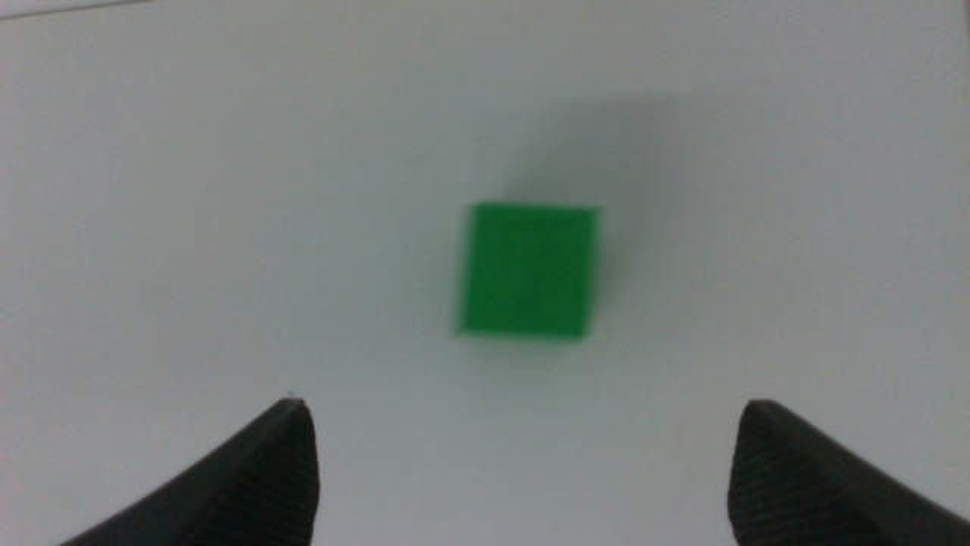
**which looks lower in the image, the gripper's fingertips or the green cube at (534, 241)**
the gripper's fingertips

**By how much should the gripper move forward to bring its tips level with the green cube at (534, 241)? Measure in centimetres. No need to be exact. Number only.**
15

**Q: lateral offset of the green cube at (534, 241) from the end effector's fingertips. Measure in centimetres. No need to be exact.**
1 to the right

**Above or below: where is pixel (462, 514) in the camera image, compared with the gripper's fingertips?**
below

